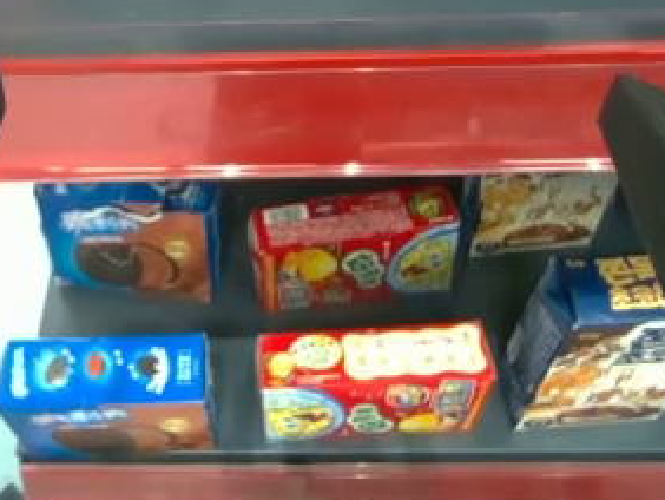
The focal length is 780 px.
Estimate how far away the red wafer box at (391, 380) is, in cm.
46.3
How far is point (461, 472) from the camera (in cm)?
49.3
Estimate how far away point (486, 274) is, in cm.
56.7
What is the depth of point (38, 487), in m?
0.500
